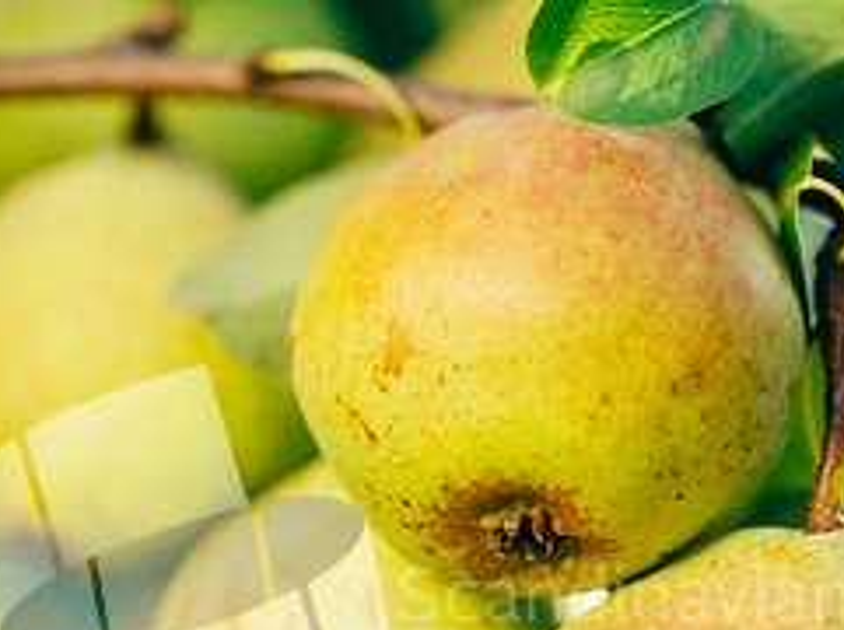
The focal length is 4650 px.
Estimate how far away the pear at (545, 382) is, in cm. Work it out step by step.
Edge pixels: (289, 350), (804, 350)
True span ≈ 6.1 cm
Span in the image = 804 - 289 = 515 px
Distance = focal length · true span / span in the image = 4650 · 6.1 / 515 = 55.1 cm
